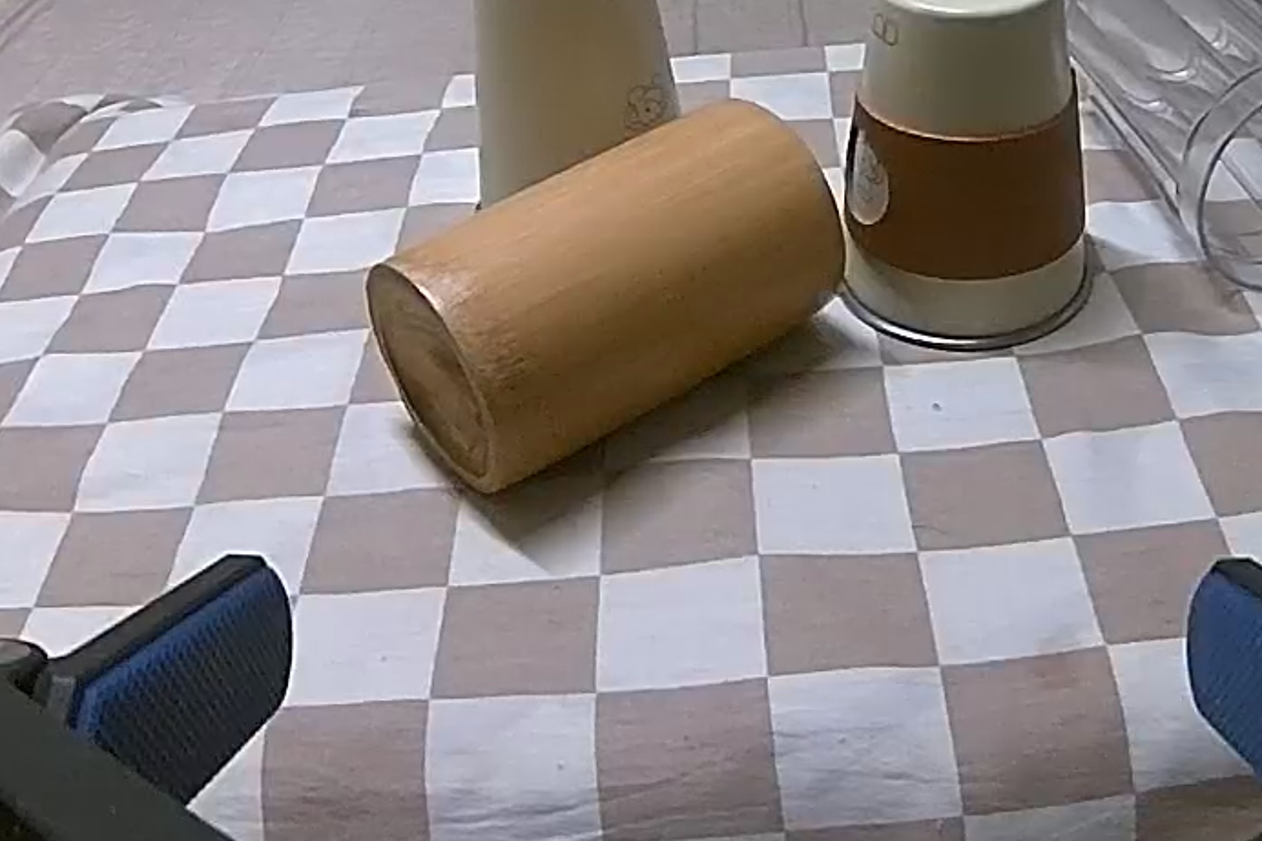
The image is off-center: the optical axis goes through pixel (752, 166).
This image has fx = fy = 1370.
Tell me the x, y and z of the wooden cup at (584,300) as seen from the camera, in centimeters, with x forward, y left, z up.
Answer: (34.6, 4.0, -1.2)
